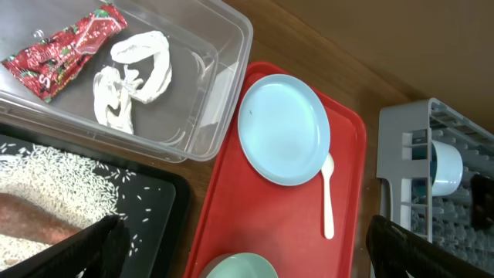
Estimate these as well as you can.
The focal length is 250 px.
In the image from the wrist camera, what shift lines the gripper up on the red wrapper near (45, 65)? Answer in a sentence. Jog 0.223 m to the left and 0.026 m up.
Estimate how much forward motion is left before the fingertips come level with the red wrapper near (45, 65). Tell me briefly. 0.211 m from the fingertips.
How far is the red plastic tray near (261, 216) in front of your fingers, counting only the gripper's forward direction? Answer in a sentence. It's 0.225 m.
Tell me whether the spoon near (328, 166) is left or right of the end effector. Answer in a sentence. I'd say right.
Lateral shift needed to align the end effector with the red plastic tray near (261, 216)? Tell me briefly. Something like 0.022 m to the right.
Compared with the jaws, is the plate near (283, 123) on the left or the right? Answer in a sentence. It's right for the plate near (283, 123).
How far past the fingertips, in the pointing direction, is the spoon near (328, 166)? Answer in a sentence. That'd be 0.321 m.
